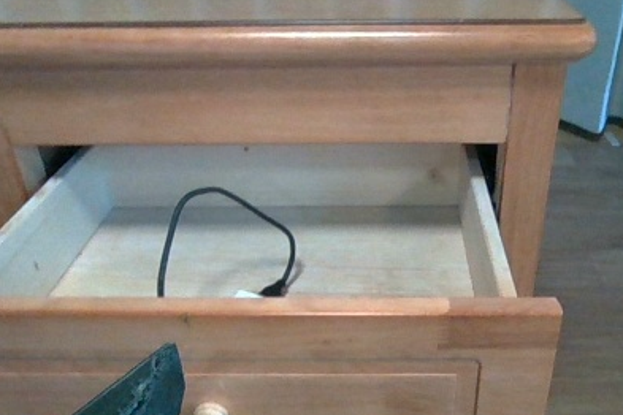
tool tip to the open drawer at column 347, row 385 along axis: 16.8 cm.
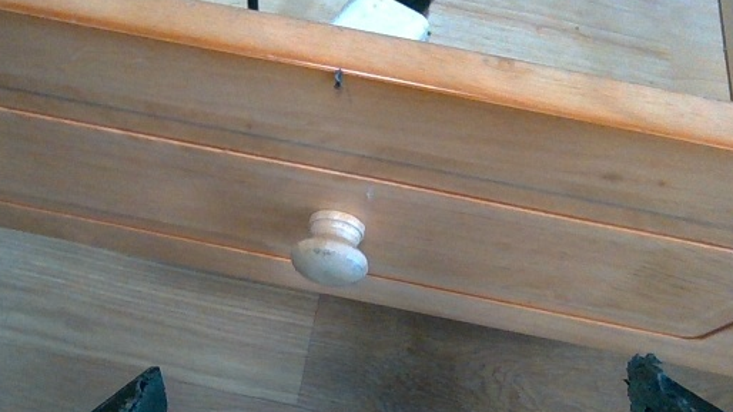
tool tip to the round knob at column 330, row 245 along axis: 7.6 cm.
